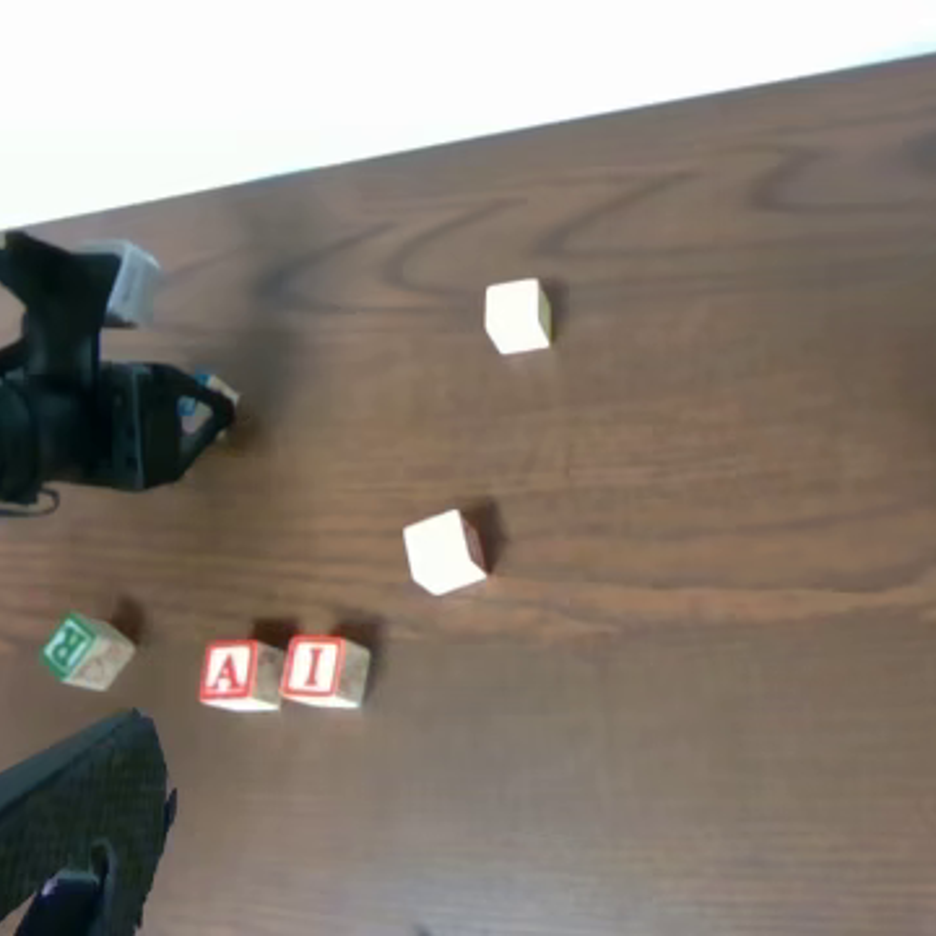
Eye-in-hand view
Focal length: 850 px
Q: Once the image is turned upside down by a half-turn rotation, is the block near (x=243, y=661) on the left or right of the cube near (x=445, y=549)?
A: right
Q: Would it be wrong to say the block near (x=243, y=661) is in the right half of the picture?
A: yes
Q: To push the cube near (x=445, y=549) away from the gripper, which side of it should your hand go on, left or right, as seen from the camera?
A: right
